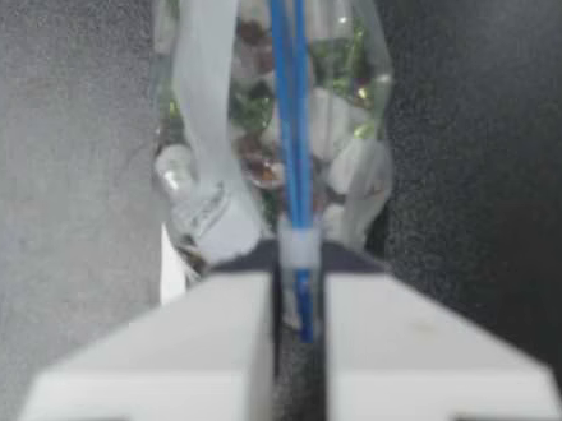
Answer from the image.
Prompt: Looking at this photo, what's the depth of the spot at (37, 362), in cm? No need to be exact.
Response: 27

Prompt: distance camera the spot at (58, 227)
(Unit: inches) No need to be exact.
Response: 11

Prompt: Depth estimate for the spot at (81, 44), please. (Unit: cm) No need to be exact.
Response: 30

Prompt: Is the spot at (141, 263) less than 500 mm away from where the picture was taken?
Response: yes

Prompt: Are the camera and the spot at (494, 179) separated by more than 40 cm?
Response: no

